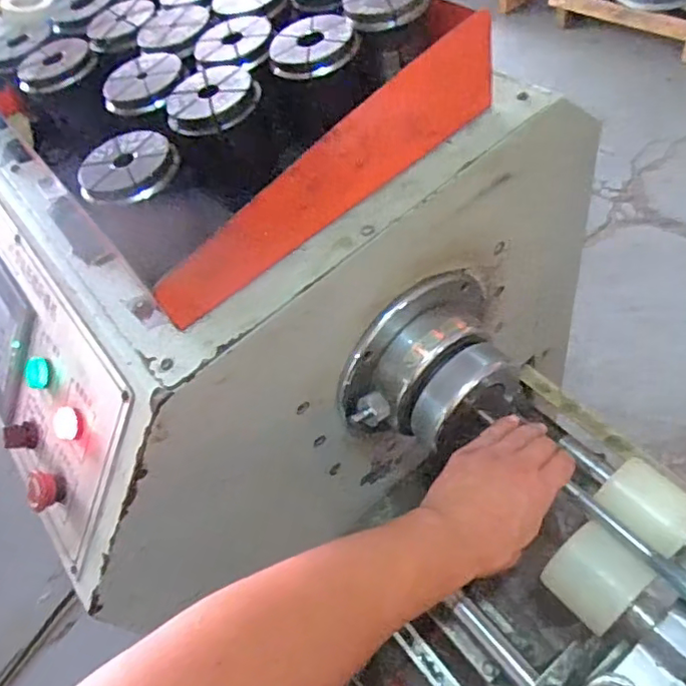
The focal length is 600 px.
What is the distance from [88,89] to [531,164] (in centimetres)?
41.6

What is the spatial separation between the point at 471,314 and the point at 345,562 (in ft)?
1.133

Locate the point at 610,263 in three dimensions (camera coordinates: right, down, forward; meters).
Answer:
(0.765, -0.228, 1.727)

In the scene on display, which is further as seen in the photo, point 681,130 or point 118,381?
point 681,130

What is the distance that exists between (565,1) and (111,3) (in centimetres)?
235.3

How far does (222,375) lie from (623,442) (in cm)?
56.7

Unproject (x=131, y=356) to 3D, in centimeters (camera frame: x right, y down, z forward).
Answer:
(-16.4, 1.1, 46.9)

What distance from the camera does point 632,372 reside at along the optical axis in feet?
5.799

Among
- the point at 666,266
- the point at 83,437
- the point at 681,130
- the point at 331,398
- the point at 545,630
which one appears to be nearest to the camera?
the point at 83,437

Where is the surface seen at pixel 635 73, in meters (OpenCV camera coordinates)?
(1.152, -1.061, 2.377)

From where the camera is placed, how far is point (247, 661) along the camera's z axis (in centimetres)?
30.3

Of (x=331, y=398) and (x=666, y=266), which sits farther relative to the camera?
(x=666, y=266)

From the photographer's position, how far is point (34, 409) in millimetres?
585

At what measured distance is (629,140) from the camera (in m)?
2.503

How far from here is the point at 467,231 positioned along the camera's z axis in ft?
1.874

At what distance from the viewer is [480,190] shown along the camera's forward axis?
0.544 meters

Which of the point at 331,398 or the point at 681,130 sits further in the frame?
the point at 681,130

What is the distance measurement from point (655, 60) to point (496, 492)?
7.971 ft

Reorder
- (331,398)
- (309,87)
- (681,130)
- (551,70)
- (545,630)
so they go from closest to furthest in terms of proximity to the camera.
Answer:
(309,87) → (331,398) → (545,630) → (681,130) → (551,70)

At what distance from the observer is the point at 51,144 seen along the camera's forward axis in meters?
0.578

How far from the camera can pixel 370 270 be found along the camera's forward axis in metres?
0.513

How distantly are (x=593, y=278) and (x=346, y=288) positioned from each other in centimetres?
144.0

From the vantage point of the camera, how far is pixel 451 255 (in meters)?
0.578
